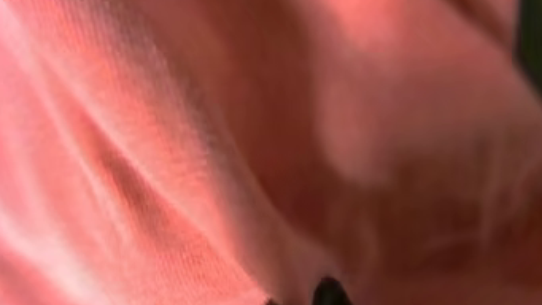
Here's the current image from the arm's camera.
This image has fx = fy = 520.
> Guess how far point (518, 35) is from the lens. [cm] Digits only.
12.5
> What's the distance from my viewpoint to point (309, 80)? [cm] Digits only.
12.8
> Check whether the distance from the camera to point (29, 223) is below 30 cm.
Yes
> For this image, determine the depth of point (269, 11). [cm] Digits only.
12.6
> What's the distance between point (309, 80) and point (269, 11)? [cm] Digits only.
1.9
> Point (86, 247) — depth? [cm] Digits only.
14.5
> Could you tell me how far apart point (29, 223) and point (518, 35) really are? [cm] Digits only.
14.1
> Estimate how far from the lens point (27, 185) is. [cm] Digits only.
14.6
